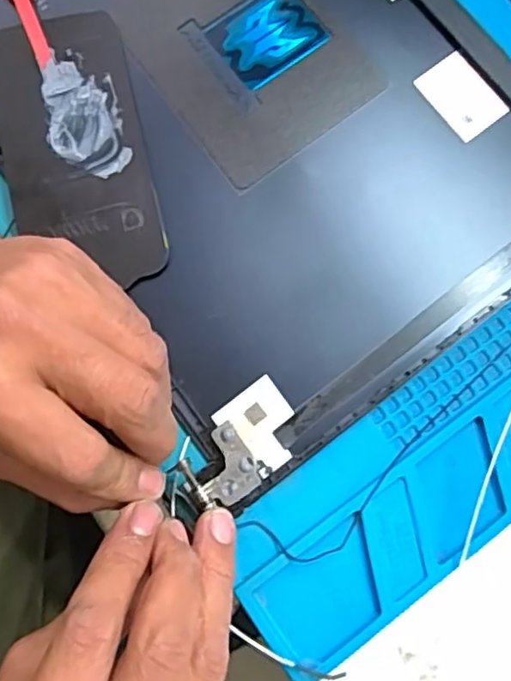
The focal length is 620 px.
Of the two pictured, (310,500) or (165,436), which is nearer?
(165,436)

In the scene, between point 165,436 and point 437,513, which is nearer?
point 165,436

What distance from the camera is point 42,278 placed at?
219mm

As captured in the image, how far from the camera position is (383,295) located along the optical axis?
29.4cm

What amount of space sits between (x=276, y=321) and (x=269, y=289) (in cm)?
1.6

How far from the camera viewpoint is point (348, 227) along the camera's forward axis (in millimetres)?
298

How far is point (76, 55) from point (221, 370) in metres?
0.177

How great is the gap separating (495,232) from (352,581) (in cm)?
17.6

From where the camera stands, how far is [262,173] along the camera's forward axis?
0.302 metres

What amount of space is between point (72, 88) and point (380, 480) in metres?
0.242

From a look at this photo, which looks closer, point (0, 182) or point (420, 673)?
point (420, 673)

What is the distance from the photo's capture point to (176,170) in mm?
301

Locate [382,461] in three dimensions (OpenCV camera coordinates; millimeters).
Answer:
(58, 55, 288)

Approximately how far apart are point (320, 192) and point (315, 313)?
60 millimetres

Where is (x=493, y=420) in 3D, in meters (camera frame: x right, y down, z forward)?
(0.111, 0.037, 0.290)

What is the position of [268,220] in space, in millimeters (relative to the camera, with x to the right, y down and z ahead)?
(6, -59, 300)

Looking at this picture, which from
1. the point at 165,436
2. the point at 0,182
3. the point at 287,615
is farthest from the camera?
the point at 0,182

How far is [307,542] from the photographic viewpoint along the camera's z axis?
280mm

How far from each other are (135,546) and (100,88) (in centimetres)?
21.8

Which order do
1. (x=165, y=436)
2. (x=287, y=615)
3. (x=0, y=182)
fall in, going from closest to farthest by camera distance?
(x=165, y=436) < (x=287, y=615) < (x=0, y=182)

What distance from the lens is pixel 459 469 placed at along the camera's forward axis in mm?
289

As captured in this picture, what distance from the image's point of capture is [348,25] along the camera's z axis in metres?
0.315

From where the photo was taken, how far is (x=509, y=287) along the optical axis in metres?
0.293
